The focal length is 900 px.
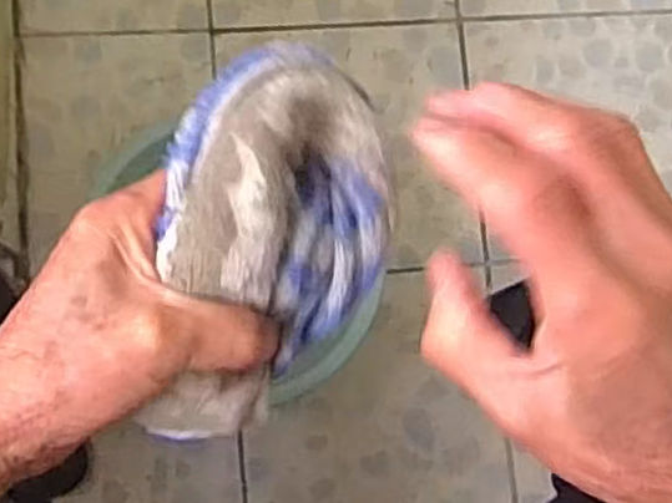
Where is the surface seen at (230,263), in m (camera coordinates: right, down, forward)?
(-0.037, 0.004, 0.314)

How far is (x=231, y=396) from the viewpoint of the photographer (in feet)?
1.136

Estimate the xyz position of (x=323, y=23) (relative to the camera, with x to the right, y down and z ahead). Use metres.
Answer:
(-0.015, -0.269, 1.064)

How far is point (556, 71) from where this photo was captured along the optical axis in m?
1.073

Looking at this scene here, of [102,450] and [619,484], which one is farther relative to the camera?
[102,450]

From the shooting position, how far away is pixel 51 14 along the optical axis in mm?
1020

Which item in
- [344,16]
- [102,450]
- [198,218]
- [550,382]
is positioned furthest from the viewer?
[344,16]

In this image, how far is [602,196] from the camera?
0.262 metres

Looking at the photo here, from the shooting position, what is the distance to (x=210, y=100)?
0.326 metres

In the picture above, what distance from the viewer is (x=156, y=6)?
1046 mm

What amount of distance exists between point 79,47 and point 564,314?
34.60 inches

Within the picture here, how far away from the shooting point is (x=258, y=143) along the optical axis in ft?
0.996

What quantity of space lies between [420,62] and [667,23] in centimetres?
30.8

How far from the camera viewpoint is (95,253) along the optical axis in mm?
324

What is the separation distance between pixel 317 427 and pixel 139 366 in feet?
2.204

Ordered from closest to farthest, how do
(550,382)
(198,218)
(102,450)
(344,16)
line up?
1. (550,382)
2. (198,218)
3. (102,450)
4. (344,16)

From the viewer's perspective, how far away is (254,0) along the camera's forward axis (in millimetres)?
1054

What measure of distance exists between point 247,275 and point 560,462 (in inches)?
4.81

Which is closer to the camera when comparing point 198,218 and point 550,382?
point 550,382

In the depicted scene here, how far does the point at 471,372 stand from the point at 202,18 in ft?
2.787

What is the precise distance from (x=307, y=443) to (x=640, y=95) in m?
0.567

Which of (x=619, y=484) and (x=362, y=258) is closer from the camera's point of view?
(x=619, y=484)

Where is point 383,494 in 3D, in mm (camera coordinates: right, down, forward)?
(52, 268, 991)
